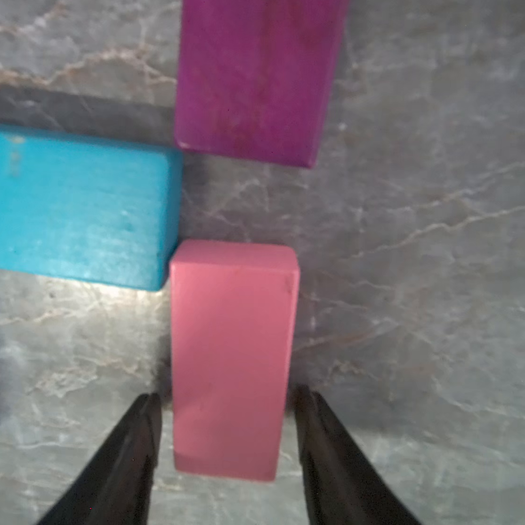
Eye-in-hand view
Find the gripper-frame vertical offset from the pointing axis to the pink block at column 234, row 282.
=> Up: 1.9 in
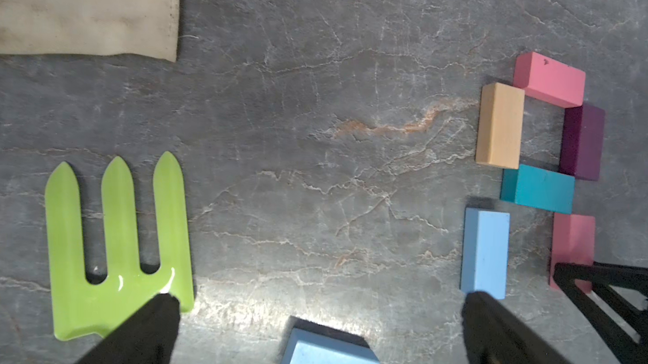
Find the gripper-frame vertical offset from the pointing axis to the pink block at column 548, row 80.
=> Up: 0.7 in
